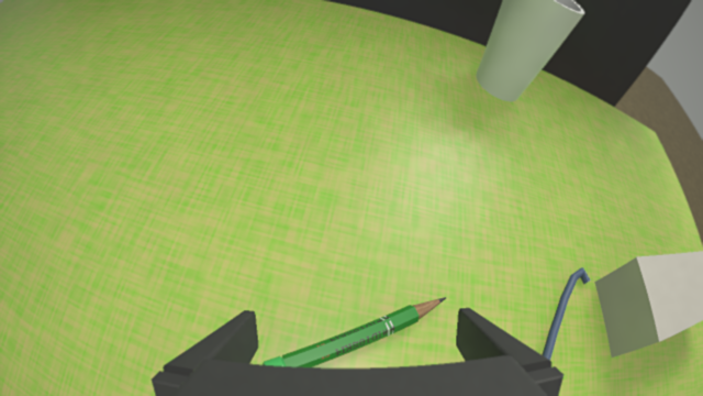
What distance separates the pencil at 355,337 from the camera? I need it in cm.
That's 13.5 cm.

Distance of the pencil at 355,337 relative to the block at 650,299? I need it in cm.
About 17.3 cm, straight-line.

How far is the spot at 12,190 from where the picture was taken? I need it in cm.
That's 14.0 cm.

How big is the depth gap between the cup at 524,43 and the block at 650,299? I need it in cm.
That's about 8.3 cm.

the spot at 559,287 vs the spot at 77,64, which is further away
The more distant is the spot at 77,64.

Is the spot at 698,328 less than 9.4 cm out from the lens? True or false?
false

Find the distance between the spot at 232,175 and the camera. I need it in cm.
That's 17.9 cm.

